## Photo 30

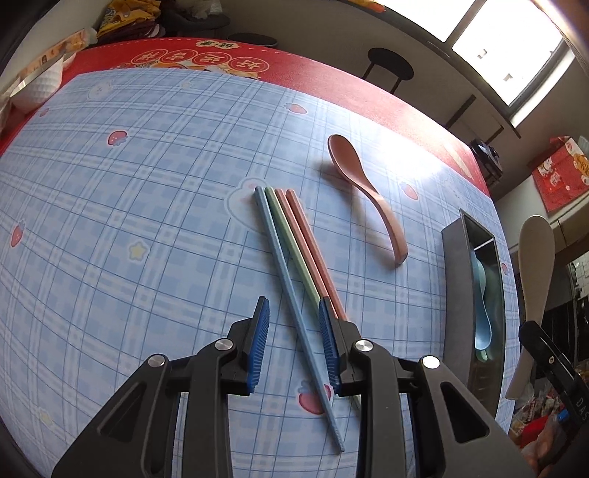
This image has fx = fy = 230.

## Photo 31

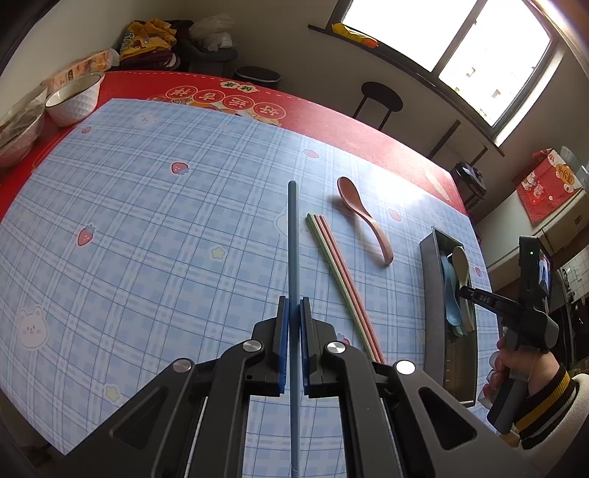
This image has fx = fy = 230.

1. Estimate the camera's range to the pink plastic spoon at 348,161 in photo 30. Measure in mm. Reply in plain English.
Its depth is about 222 mm.
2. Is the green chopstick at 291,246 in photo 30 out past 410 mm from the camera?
No
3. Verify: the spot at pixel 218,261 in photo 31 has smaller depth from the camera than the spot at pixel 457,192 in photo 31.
Yes
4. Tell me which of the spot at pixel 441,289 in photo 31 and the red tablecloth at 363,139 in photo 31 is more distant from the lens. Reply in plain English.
the red tablecloth at 363,139 in photo 31
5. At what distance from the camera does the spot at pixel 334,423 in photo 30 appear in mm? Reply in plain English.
Looks like 122 mm.
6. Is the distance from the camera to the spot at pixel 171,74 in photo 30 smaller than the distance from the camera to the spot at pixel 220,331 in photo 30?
No
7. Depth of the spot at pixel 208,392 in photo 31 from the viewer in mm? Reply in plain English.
I'd estimate 64 mm.
